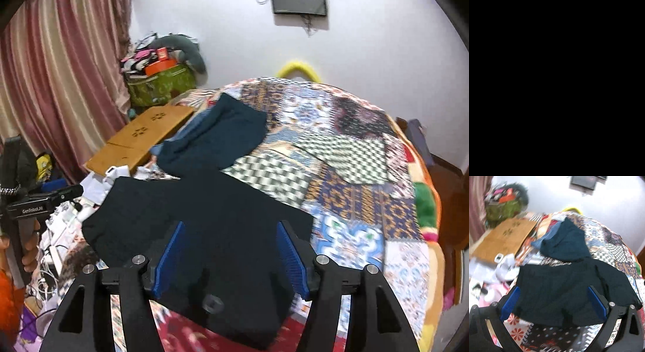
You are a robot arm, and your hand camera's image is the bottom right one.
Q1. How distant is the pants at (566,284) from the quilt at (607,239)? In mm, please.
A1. ~617 mm

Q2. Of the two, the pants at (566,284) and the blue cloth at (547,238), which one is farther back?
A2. the blue cloth

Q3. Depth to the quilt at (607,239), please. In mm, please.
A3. ~611 mm

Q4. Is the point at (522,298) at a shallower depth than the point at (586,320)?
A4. no

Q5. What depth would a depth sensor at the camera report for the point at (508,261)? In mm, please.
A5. ~336 mm

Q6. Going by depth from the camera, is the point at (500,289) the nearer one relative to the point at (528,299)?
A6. no

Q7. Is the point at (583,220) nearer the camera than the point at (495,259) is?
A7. no

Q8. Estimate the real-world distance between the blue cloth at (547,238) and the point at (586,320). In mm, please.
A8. ~391 mm

